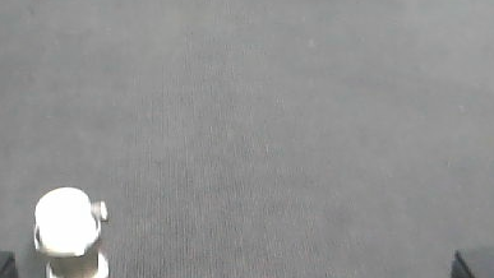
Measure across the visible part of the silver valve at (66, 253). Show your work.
Real span ≈ 3.8 cm
Edge pixels: (40, 253), (101, 253)
Span in pixels = 101 − 40 = 61 px
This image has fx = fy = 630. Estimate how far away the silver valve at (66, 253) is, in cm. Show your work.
Depth = focal length × real span / span in pixels = 630 × 3.8 / 61 = 39.2 cm
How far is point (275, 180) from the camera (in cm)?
54.0
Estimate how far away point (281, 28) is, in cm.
72.7
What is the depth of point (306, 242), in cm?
49.0
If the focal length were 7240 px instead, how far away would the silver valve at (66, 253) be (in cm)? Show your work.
Depth = focal length × real span / span in pixels = 7240 × 3.8 / 61 = 451.0 cm
